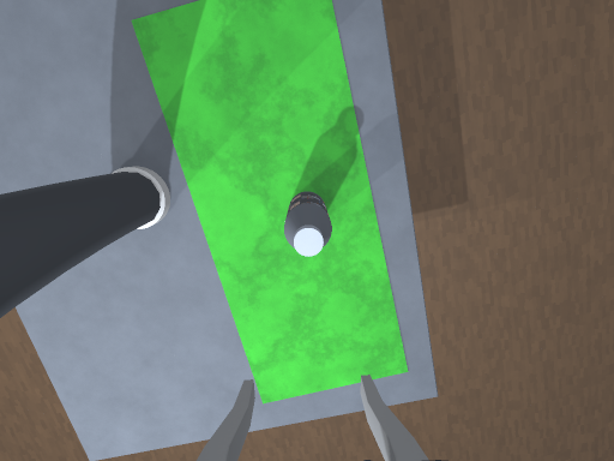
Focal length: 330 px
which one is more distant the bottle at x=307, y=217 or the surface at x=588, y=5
the surface at x=588, y=5
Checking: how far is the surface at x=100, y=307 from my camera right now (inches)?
21.2in
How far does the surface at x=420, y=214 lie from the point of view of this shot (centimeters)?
124.7cm
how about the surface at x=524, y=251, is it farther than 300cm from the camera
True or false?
false
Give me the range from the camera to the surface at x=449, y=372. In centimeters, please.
142.2cm
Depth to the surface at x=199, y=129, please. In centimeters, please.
46.8cm
